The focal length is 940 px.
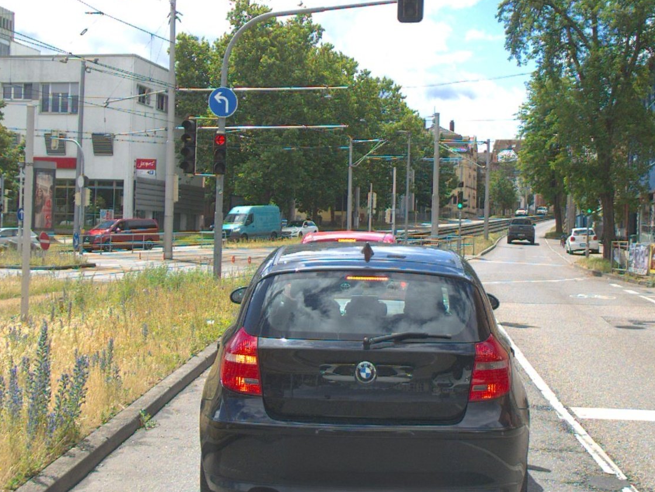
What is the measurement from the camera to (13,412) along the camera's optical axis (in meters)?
6.10

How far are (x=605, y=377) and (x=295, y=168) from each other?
204 feet

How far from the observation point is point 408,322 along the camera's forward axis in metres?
5.02

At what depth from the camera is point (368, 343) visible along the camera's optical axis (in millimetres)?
4184

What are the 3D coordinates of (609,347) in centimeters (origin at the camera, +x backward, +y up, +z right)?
(-1263, -129, 377)

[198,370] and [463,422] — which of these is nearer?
[463,422]

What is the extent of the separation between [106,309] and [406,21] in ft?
27.2

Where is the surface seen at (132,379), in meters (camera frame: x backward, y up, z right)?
(-8.02, -1.08, -1.66)

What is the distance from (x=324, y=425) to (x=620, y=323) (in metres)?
12.7

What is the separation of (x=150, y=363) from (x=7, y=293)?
37.3 ft

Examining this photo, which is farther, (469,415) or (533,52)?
(533,52)

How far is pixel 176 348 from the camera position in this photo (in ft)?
33.6

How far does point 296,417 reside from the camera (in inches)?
171

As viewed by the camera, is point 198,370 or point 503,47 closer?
point 198,370

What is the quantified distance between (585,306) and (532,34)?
2537 centimetres

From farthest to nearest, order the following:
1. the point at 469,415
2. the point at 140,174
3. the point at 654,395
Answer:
the point at 140,174
the point at 654,395
the point at 469,415

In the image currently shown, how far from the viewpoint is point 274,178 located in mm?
71331

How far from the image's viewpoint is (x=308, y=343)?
4.42m

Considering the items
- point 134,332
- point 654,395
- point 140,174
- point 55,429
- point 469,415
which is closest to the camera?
point 469,415

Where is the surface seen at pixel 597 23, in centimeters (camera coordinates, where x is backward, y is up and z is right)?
(-3706, 834, 1065)

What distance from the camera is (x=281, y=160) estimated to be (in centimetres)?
7068

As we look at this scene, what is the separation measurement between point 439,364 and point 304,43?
72.2 metres

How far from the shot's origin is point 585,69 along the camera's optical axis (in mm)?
36591
